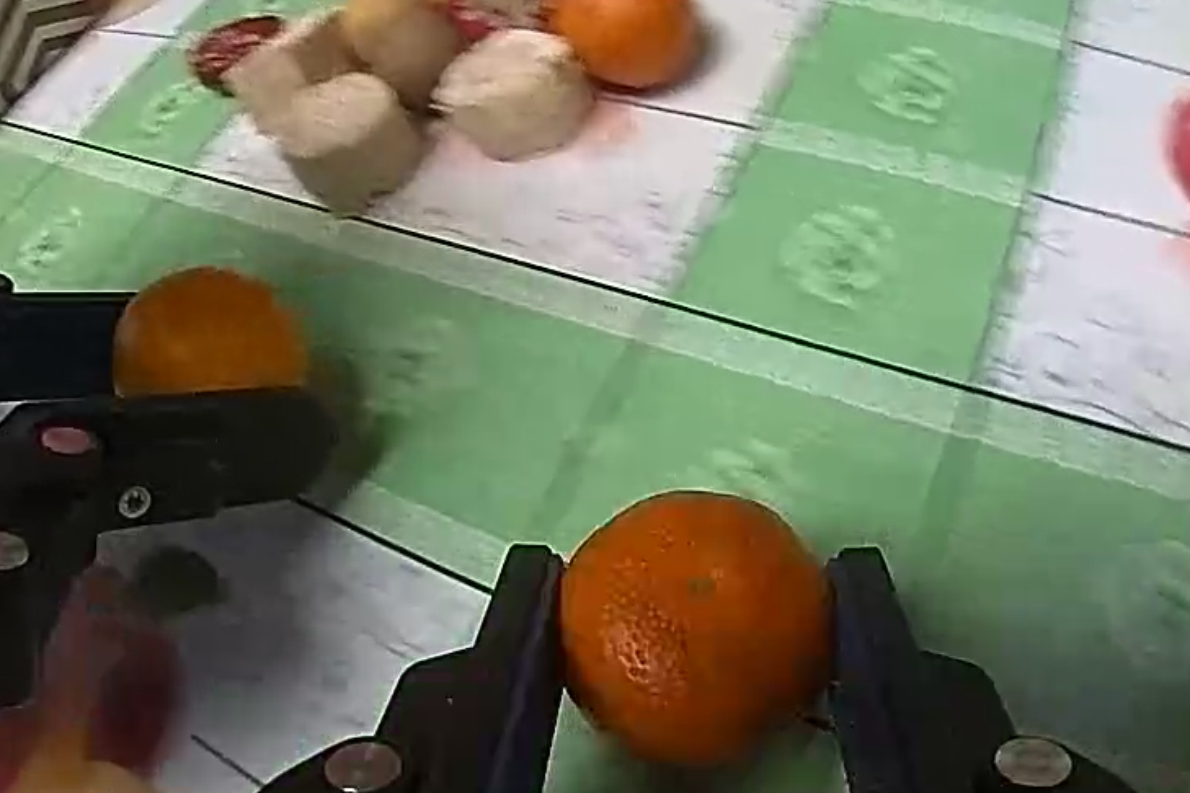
Input: Does the beige crumbly block near (x=519, y=95) fit in 2 inches of space side to side?
A. Yes B. No
Output: A.
Input: Which one's nearer, the beige crumbly block near (x=519, y=95) or the orange near (x=692, y=604)?
A. the orange B. the beige crumbly block
Output: A.
